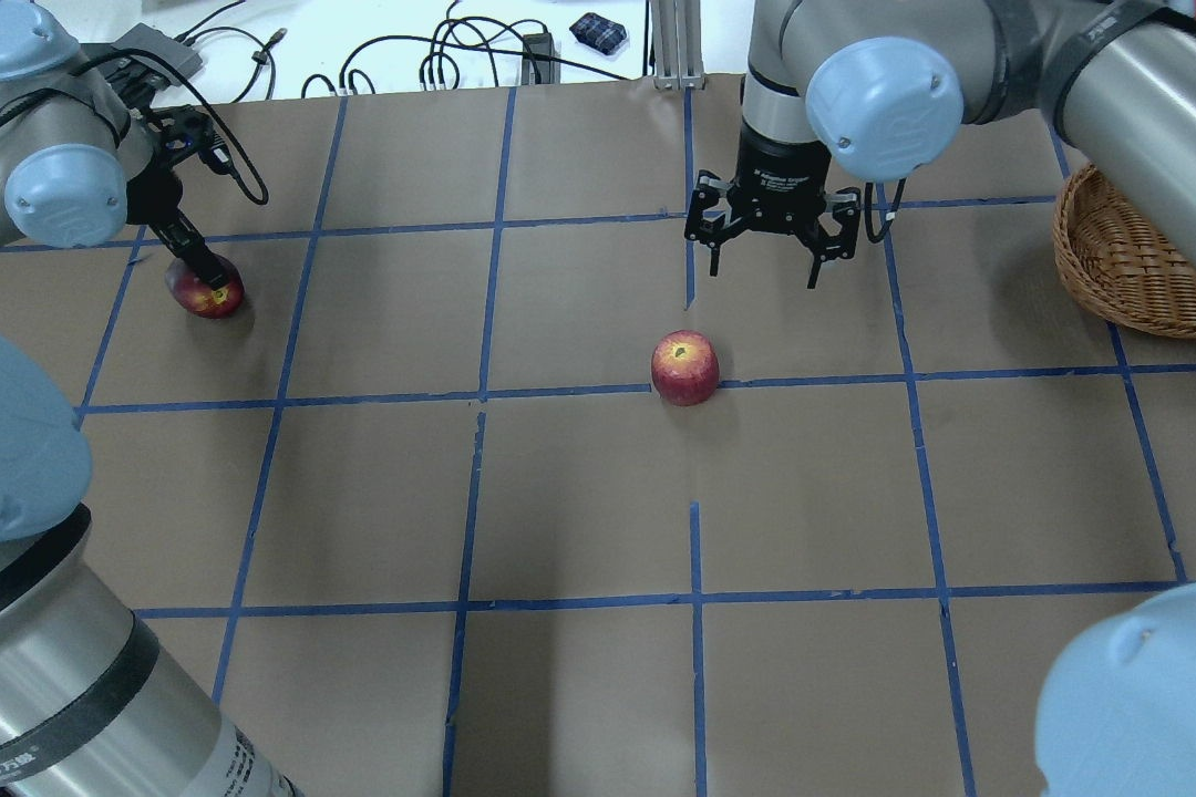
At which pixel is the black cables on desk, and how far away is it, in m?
(467, 52), 1.229 m
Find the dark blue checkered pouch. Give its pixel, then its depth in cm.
(601, 34), 121.1 cm
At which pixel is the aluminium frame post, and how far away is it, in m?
(676, 23), 0.973 m
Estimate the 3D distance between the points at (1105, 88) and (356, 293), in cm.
83.8
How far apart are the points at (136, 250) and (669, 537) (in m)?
0.798
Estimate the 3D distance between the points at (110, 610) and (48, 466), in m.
0.086
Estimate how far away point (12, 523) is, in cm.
31.6
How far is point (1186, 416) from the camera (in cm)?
83.5
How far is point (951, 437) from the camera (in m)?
0.840
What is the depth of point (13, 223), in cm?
58.4
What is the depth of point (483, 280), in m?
0.958
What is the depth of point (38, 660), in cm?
34.6
